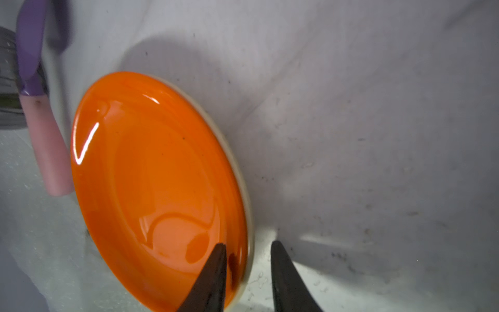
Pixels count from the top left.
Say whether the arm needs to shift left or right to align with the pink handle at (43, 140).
left

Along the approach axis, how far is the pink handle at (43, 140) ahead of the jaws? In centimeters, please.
9.8cm

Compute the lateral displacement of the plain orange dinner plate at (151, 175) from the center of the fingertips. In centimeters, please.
left 6.7cm

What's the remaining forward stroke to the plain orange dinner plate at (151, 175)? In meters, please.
0.038m

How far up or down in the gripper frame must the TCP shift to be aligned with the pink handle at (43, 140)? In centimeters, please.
up 2.0cm

